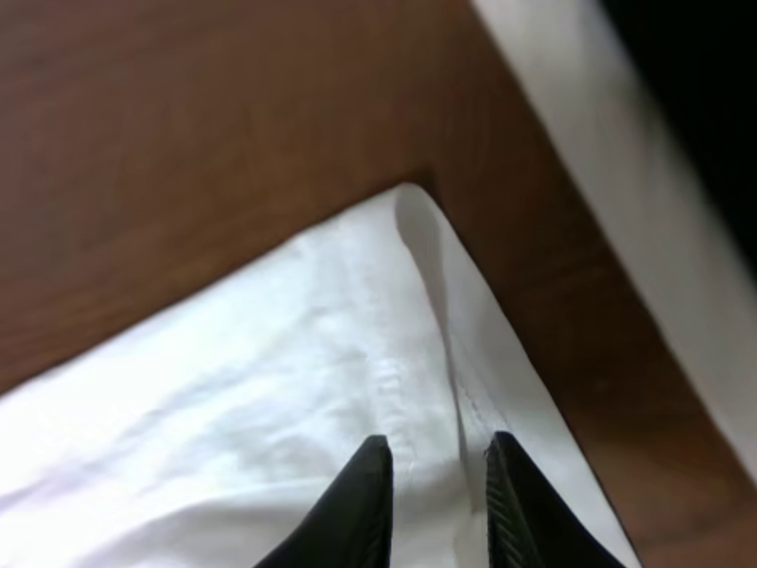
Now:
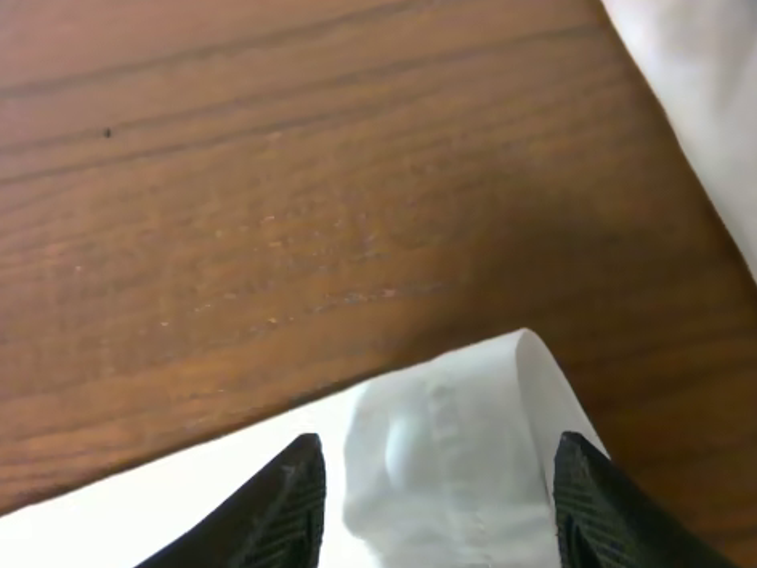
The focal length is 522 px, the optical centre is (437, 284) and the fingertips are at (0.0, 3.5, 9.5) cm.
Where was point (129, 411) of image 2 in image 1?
[99, 279]
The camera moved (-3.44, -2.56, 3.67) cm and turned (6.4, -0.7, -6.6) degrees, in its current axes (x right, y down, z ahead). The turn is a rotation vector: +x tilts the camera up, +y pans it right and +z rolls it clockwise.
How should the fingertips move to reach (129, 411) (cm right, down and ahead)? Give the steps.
In image 1: (99, 279)
Lens distortion: small
Without the rotation = (99, 279) rotated by (-6.4, 0.7, 6.6) degrees = (107, 299)
Shift in y = 299 - 411 = -112 px
Pixels from centre = 299 - 284 = 15 px
Depth = (focal length · move down - pixels from centre · move ahead) / shift = (522 · (-2.56) - 15 · 3.67) / (-112) = (-1336.32 - 55.05) / (-112) = -1391.37 / (-112) = 12.4 cm
Right of the camera = (x - centre x) · depth / focal length = (129 - 437) · 12.4 / 522 = -7.3 cm
Down from the camera = (y - centre y) · depth / focal length = (411 - 284) · 12.4 / 522 = 3.0 cm
Offset = (right, down, depth) - fingertips = (-7.3, 3.0, 12.4) - (0.0, 3.5, 9.5) = (-7.3, -0.5, 2.9) cm
If I closed now, would that point be between the fingertips? no
